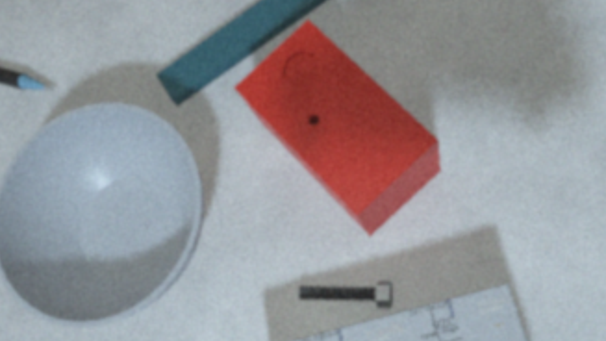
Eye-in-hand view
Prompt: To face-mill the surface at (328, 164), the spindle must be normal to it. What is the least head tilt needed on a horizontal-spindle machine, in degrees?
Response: ~90°

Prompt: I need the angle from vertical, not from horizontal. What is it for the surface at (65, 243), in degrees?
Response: ~48°

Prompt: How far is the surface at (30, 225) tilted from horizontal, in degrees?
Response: ~61°

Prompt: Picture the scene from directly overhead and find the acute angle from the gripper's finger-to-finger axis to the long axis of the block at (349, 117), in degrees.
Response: ~49°

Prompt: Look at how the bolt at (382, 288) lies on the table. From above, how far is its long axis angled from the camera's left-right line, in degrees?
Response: ~3°

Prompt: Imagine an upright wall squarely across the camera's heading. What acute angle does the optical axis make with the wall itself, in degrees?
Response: ~23°

